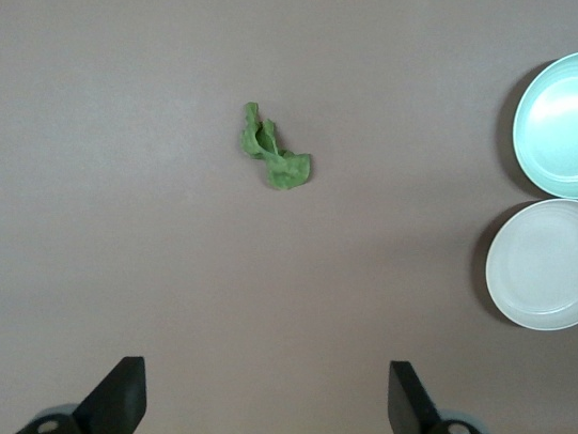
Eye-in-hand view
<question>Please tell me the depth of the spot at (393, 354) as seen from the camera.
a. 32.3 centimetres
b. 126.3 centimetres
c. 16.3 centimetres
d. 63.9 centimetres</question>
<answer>d. 63.9 centimetres</answer>
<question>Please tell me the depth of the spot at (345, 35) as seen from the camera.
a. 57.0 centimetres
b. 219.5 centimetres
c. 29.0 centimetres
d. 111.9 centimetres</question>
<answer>a. 57.0 centimetres</answer>
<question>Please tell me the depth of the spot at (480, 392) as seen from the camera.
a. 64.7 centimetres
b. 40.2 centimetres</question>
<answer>a. 64.7 centimetres</answer>
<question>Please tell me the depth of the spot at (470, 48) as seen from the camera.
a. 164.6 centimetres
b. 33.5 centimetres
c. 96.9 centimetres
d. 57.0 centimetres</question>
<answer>d. 57.0 centimetres</answer>
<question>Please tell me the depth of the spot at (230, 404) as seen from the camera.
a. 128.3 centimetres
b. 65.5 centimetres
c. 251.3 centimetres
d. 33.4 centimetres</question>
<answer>b. 65.5 centimetres</answer>
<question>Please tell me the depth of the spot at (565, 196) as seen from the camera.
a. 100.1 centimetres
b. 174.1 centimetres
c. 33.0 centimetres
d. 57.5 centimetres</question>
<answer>d. 57.5 centimetres</answer>
